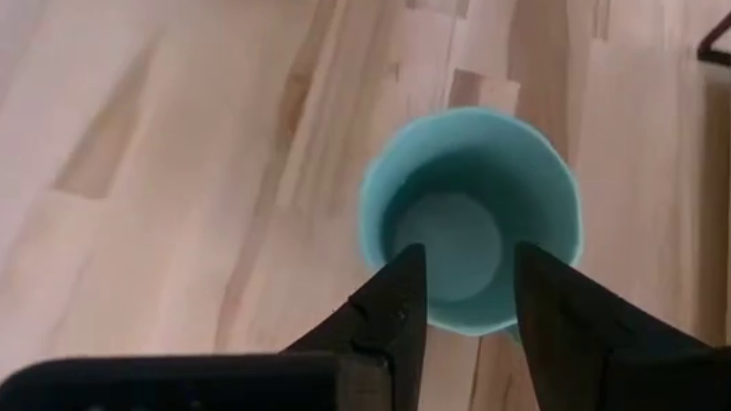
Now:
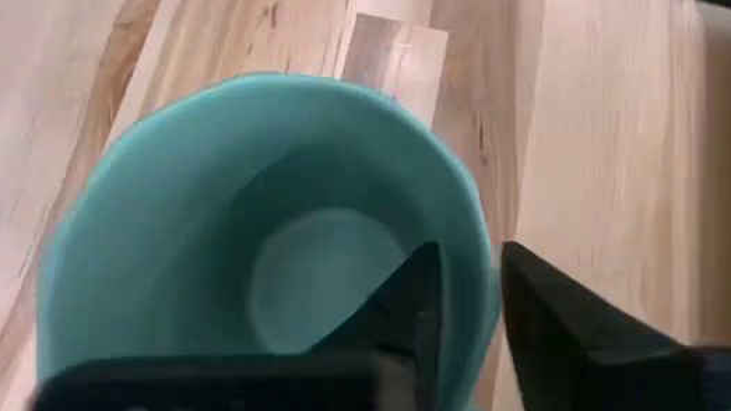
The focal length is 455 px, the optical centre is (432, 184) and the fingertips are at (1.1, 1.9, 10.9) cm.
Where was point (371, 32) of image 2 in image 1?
[465, 83]
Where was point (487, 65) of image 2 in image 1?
[548, 108]
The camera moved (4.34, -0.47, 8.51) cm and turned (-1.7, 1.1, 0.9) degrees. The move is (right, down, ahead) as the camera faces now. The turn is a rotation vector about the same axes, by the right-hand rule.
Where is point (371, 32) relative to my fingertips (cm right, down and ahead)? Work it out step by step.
Match in image 1: (465, 83)
Lens distortion: small
With the camera's turn undone = (465, 83) rotated by (1.7, -1.1, -0.9) degrees = (455, 68)
Parallax in x = 455 - 371 = 84 px
Pixels from centre = 455 - 432 = 23 px
Depth = (focal length · move right - pixels from centre · move ahead) / parallax = (455 · 4.34 - 23 · 8.51) / 84 = (1974.7 - 195.73) / 84 = 1778.97 / 84 = 21.2 cm
Right of the camera = (x - centre x) · depth / focal length = (371 - 432) · 21.2 / 455 = -2.8 cm
Down from the camera = (y - centre y) · depth / focal length = (32 - 184) · 21.2 / 455 = -7.1 cm
Offset = (right, down, depth) - fingertips = (-2.8, -7.1, 21.2) - (1.1, 1.9, 10.9) = (-3.9, -9.0, 10.3) cm
Between the fingers? no
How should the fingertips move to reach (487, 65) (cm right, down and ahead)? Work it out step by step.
Match in image 1: (548, 108)
Lens distortion: small
With the camera's turn undone = (548, 108) rotated by (1.7, -1.1, -0.9) degrees = (538, 93)
Parallax in x = 538 - 487 = 51 px
Pixels from centre = 538 - 432 = 106 px
Depth = (focal length · move right - pixels from centre · move ahead) / parallax = (455 · 4.34 - 106 · 8.51) / 51 = (1974.7 - 902.06) / 51 = 1072.64 / 51 = 21.0 cm
Right of the camera = (x - centre x) · depth / focal length = (487 - 432) · 21.0 / 455 = 2.5 cm
Down from the camera = (y - centre y) · depth / focal length = (65 - 184) · 21.0 / 455 = -5.5 cm
Offset = (right, down, depth) - fingertips = (2.5, -5.5, 21.0) - (1.1, 1.9, 10.9) = (1.4, -7.4, 10.1) cm
Between the fingers? no
